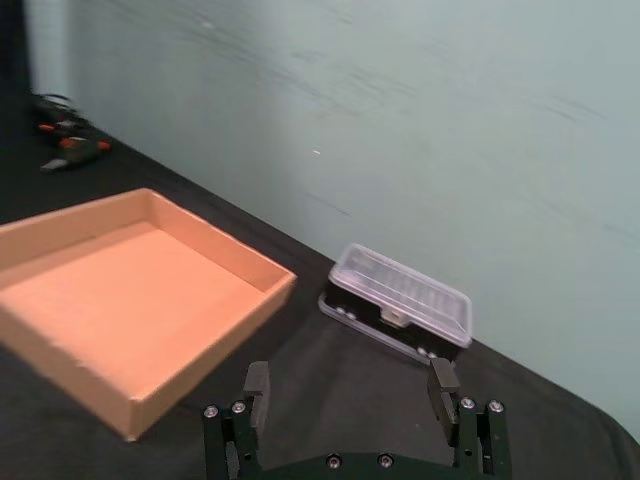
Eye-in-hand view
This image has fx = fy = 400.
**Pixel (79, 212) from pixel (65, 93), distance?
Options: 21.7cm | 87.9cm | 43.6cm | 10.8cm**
87.9cm

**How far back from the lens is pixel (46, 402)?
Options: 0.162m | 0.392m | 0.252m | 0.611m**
0.252m

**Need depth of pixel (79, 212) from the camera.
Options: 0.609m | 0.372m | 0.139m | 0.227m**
0.372m

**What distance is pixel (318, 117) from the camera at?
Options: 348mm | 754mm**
754mm

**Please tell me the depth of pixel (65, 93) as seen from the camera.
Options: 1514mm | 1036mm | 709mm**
1036mm

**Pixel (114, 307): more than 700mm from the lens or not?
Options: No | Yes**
No

